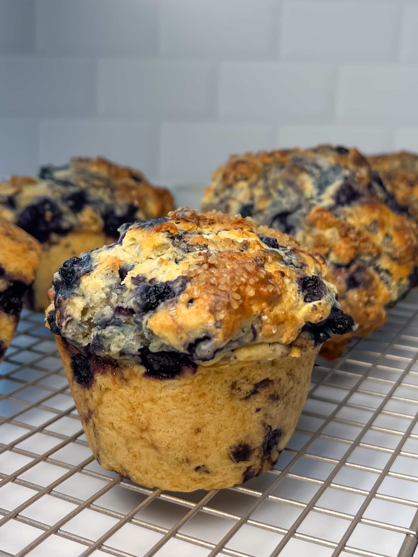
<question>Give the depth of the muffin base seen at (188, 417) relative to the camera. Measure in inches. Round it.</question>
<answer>10 inches</answer>
